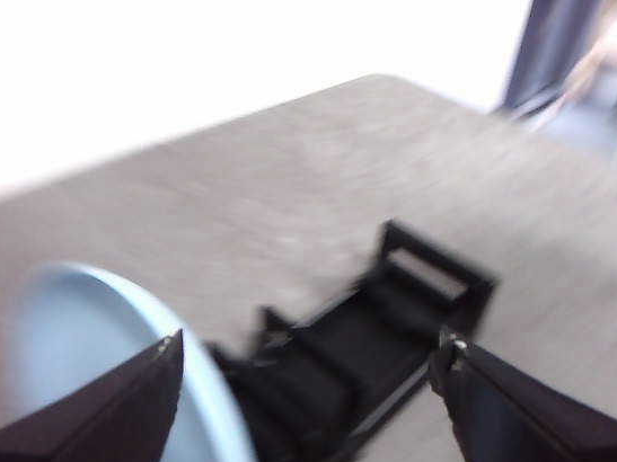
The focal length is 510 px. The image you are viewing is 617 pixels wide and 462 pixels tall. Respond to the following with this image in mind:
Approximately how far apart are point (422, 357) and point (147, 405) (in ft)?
1.249

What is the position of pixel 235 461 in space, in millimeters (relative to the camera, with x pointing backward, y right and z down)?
(-206, -30, 93)

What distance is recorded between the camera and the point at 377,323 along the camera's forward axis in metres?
0.481

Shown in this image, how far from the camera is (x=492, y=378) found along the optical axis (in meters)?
0.101

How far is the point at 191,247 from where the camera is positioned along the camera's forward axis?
0.563 meters

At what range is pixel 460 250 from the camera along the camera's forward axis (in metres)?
0.591

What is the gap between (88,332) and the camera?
0.296m

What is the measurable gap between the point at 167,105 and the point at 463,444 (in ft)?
2.150

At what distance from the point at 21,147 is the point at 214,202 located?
8.64 inches

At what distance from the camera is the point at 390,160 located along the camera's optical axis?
0.742 metres

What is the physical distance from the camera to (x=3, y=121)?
1.818 feet

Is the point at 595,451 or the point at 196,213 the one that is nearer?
the point at 595,451

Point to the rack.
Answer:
(360, 366)

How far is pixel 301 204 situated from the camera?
64.2 centimetres

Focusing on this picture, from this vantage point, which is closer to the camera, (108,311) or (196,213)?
(108,311)

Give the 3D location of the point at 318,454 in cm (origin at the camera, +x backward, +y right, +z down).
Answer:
(-34.7, 0.7, 15.3)

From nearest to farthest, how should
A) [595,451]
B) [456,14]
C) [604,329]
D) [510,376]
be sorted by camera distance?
[595,451] → [510,376] → [604,329] → [456,14]

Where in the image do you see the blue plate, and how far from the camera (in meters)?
(69, 349), 0.306 meters

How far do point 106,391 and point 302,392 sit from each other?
1.014 feet
